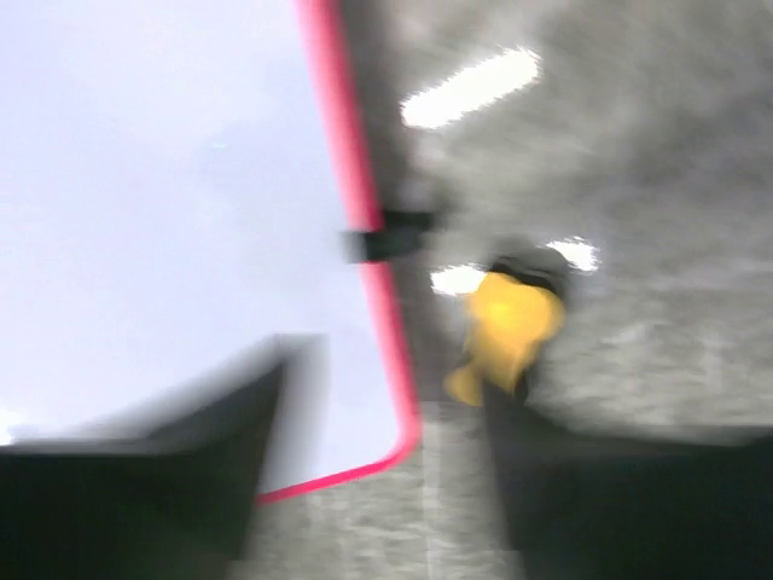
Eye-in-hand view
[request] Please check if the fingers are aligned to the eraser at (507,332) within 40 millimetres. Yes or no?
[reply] no
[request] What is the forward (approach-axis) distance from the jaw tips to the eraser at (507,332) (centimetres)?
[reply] 2.8 centimetres or so.
